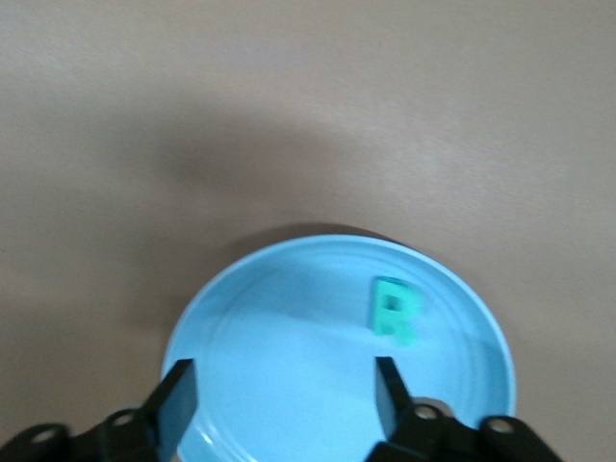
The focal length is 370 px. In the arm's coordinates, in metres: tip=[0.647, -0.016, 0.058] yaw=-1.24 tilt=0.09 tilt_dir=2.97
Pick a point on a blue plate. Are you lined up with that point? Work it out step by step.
Blue plate: pixel (249, 318)
Spot straight below the gripper: (295, 314)
Gap right in the picture ≈ -0.026 m
Gap up in the picture ≈ -0.003 m
Picture right, in the arm's axes = (cos(yaw), sin(yaw)) = (cos(-1.24), sin(-1.24)) = (0.325, -0.946)
Picture up, in the arm's axes = (-sin(yaw), cos(yaw)) = (0.946, 0.325)
Move = gap right × picture right + gap up × picture up = -0.026 × (0.325, -0.946) + (-0.003) × (0.946, 0.325) = (-0.011, 0.024) m
New position = tip + move = (0.647, -0.016) + (-0.011, 0.024) = (0.636, 0.008) m
Distance to move = √((-0.011)² + 0.024²) = 0.026 m
Lined up (within 0.02 m)? 0.026 ≥ 0.02, so no
